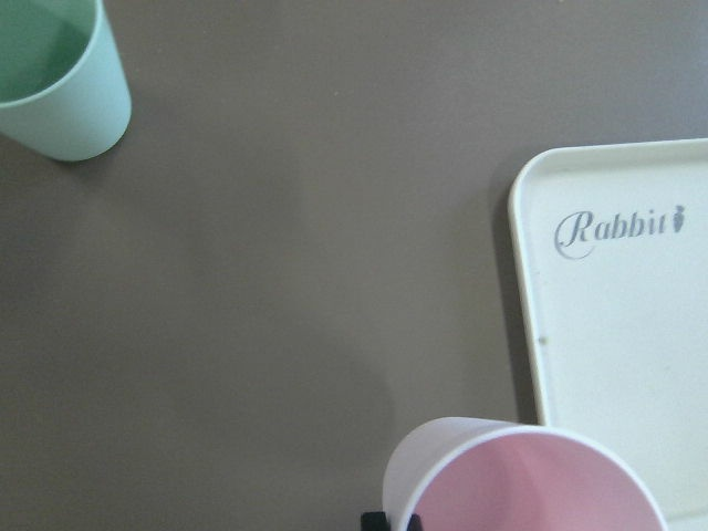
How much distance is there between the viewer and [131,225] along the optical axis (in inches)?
10.61

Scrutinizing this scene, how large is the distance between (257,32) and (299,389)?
204 mm

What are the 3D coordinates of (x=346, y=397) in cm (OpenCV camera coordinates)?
(-0.4, 6.8, 27.0)

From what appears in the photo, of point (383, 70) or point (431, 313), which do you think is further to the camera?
point (383, 70)

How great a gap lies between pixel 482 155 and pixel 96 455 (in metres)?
0.261

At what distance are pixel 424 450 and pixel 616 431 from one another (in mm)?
148

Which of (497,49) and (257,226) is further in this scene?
(497,49)

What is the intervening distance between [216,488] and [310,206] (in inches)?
6.01

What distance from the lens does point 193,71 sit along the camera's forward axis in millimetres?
288

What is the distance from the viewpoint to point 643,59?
33.1 cm

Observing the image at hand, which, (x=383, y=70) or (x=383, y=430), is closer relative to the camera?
(x=383, y=430)

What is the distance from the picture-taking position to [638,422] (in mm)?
288

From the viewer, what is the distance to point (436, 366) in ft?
0.915

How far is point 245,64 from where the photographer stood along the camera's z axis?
0.961 ft

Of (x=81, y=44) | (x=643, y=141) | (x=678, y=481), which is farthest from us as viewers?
(x=643, y=141)

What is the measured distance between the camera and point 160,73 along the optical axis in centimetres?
28.5

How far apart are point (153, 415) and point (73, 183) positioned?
0.128 m

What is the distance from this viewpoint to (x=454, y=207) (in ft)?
0.971

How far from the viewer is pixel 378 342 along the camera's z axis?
0.277 meters

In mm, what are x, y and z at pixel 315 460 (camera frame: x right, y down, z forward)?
(-20, 98, 262)

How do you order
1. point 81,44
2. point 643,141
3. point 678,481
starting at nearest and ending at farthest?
point 81,44
point 678,481
point 643,141

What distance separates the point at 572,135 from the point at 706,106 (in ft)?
0.326

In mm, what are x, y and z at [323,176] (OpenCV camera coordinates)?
(-17, -52, 288)
